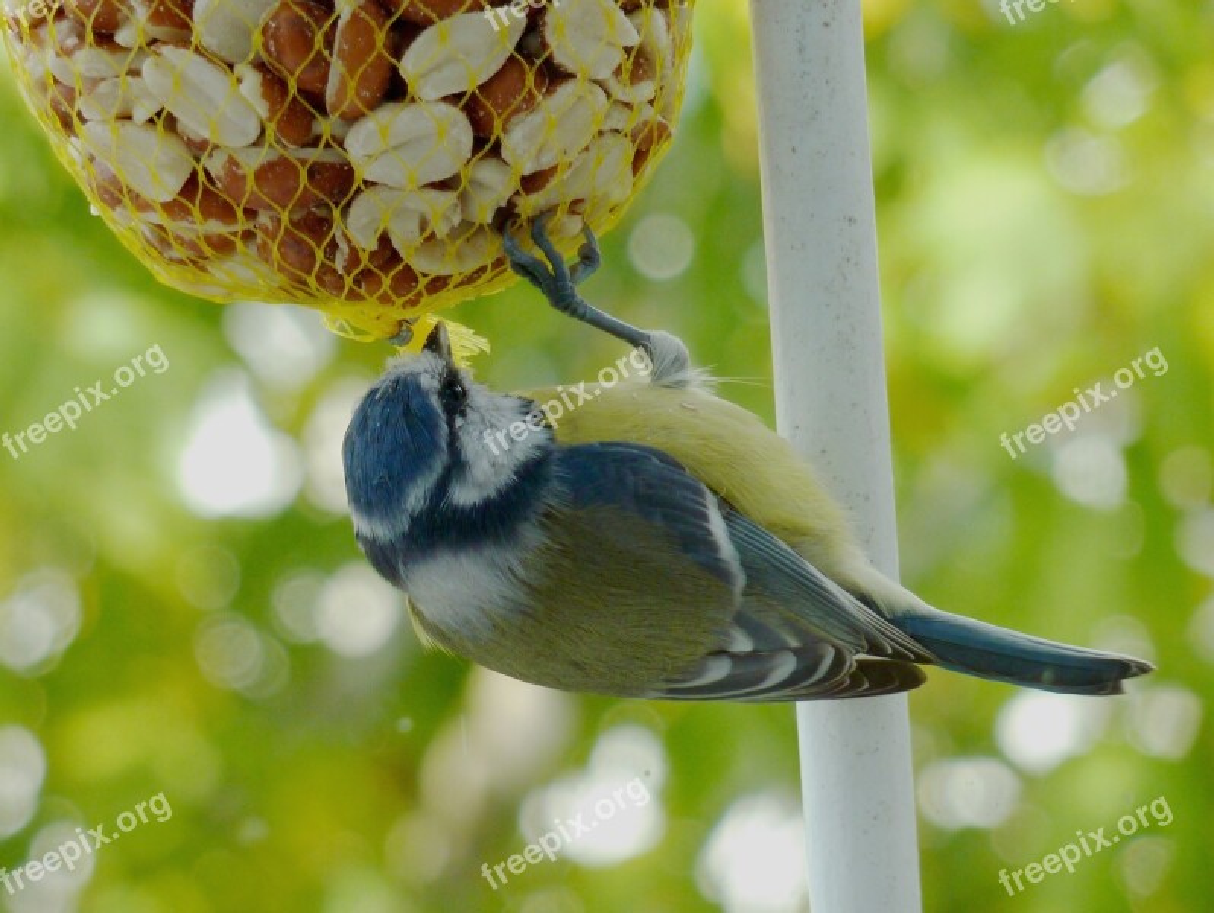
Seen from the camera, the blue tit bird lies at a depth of 32 cm.
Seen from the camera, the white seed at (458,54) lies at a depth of 28 cm.
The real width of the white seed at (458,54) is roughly 1 cm.
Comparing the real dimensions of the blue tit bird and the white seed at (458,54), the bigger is the blue tit bird.
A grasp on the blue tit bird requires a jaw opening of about 5 cm.
